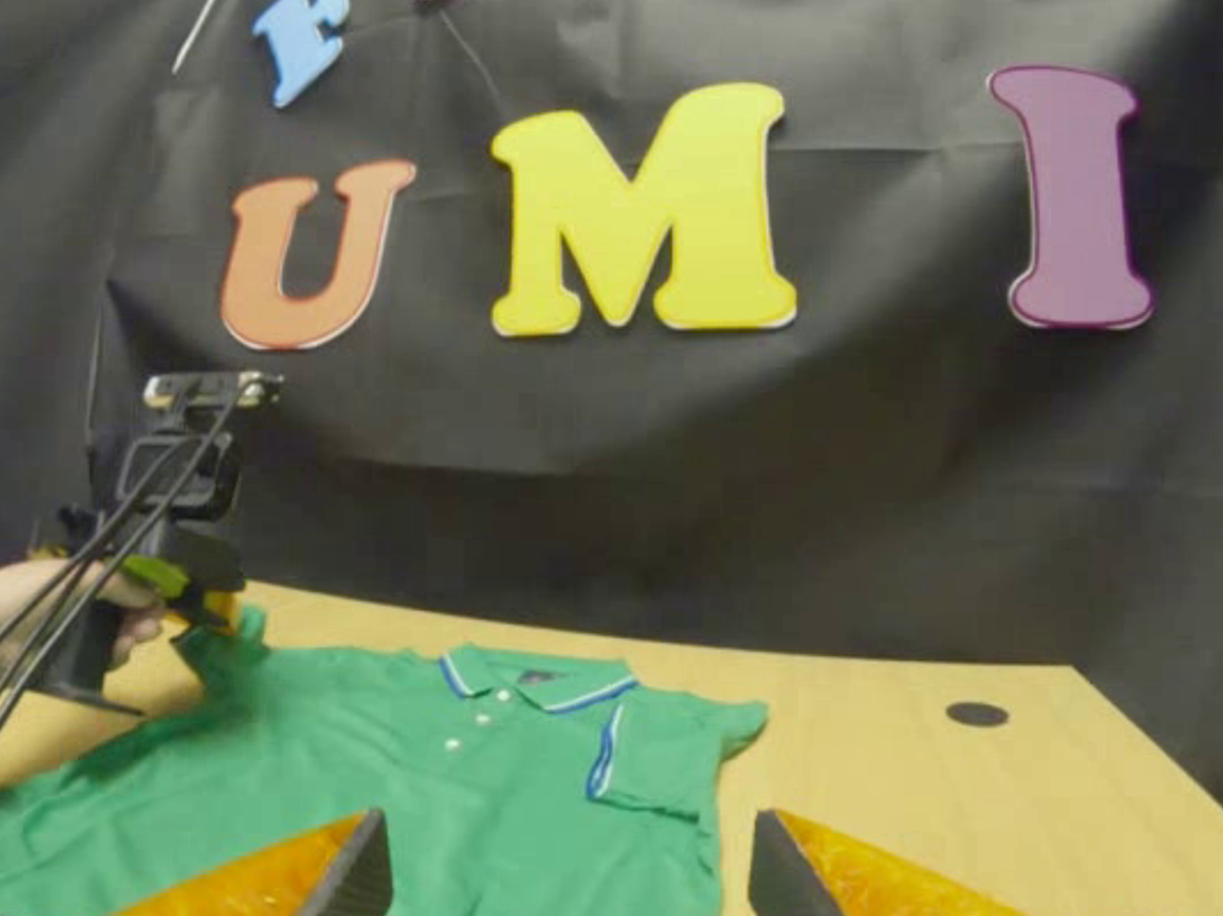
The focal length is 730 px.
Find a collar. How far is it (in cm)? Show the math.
Location: (558, 682)
Endpoints: (444, 672), (622, 691)
Size in the image = √((622 − 444)² + (691 − 672)²) = 179 px
Actual size ≈ 14.6 cm
Distance from the camera = focal length × actual size / size in the image = 730 × 14.6 / 179 = 59.5 cm
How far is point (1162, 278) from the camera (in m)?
0.487
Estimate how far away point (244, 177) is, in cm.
94.0
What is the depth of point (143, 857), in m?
0.300
